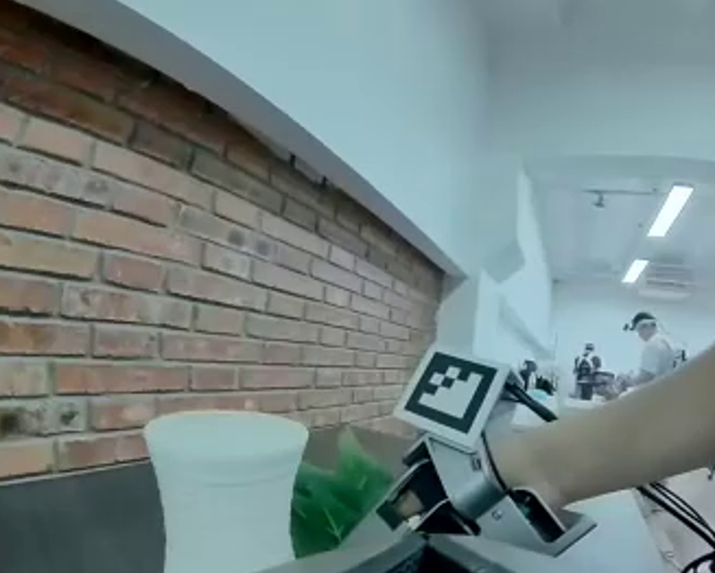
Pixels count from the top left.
Input: pixel (451,117) vs the vase at (226,490), which is further away
Output: Between pixel (451,117) and the vase at (226,490), the object deeper in the scene is pixel (451,117).
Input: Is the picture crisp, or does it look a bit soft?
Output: The picture looks a bit soft and blurry, with little fine detail.
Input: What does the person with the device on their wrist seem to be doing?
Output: Handling objects with a hand-held gripper
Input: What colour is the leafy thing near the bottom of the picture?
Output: The leafy thing is green.
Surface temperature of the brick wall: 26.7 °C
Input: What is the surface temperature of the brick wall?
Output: The surface temperature of the brick wall is 26.7 °C.
Input: Pixel (322,403) closer than 2 m to the lens? Reply YES or NO.
Output: YES.
